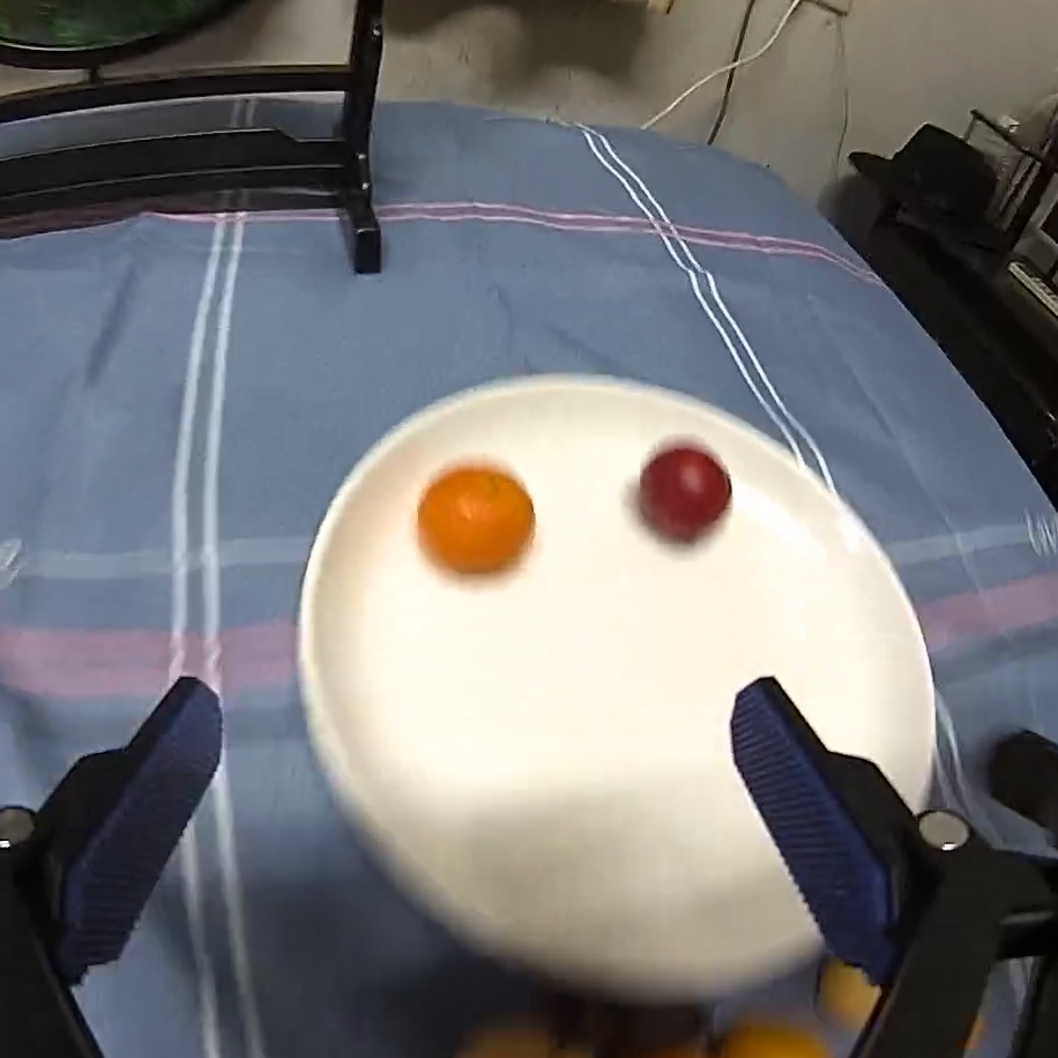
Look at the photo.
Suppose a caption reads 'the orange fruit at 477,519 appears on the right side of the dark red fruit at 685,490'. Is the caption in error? yes
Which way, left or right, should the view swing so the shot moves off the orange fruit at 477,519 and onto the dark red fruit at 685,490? right
